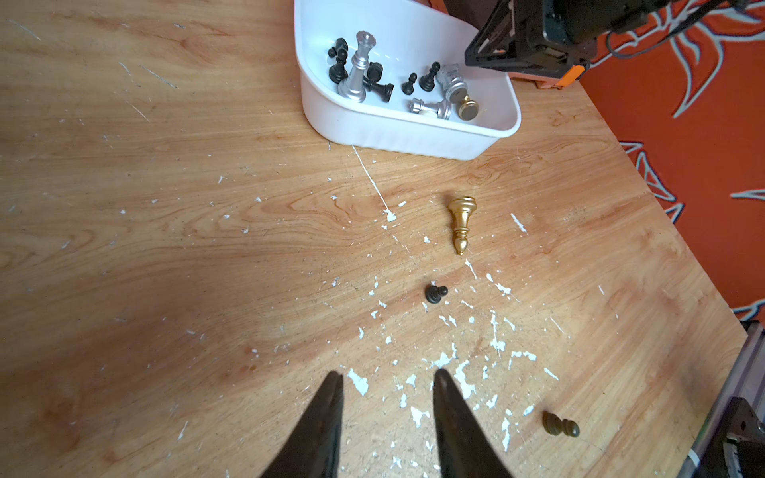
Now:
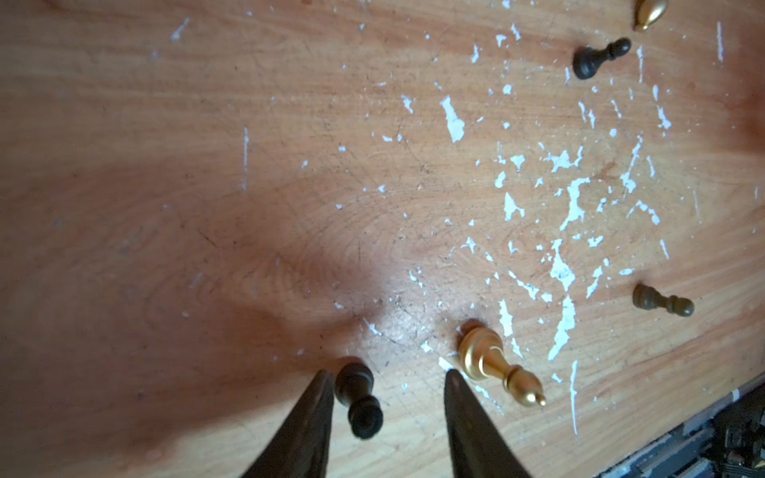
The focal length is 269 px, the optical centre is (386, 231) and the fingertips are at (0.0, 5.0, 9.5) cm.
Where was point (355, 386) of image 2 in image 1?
out of view
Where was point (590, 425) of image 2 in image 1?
out of view
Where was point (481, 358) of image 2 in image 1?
out of view
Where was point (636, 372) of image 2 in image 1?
out of view
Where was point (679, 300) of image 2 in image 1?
[568, 422]
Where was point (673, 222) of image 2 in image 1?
[547, 350]
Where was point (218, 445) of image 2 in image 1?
out of view
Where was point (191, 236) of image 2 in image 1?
out of view
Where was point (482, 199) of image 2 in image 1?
[395, 422]
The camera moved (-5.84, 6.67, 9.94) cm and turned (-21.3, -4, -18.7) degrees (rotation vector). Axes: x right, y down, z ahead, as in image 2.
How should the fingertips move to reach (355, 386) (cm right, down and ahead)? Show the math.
In image 1: out of view, so can't triangulate
Estimated depth ≈ 11.0 cm
Right of the camera ≈ -1.3 cm
Down from the camera ≈ 6.0 cm
Offset = (right, down, depth) - fingertips = (-1.3, 6.0, 11.0) - (0.0, 5.0, 9.5) = (-1.3, 1.0, 1.5) cm
Between the fingers? maybe
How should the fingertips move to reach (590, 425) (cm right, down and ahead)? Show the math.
In image 1: out of view, so can't triangulate
Estimated depth ≈ 18.4 cm
Right of the camera ≈ 14.0 cm
Down from the camera ≈ 12.5 cm
Offset = (right, down, depth) - fingertips = (14.0, 12.5, 18.4) - (0.0, 5.0, 9.5) = (14.0, 7.5, 8.9) cm
Between the fingers? no
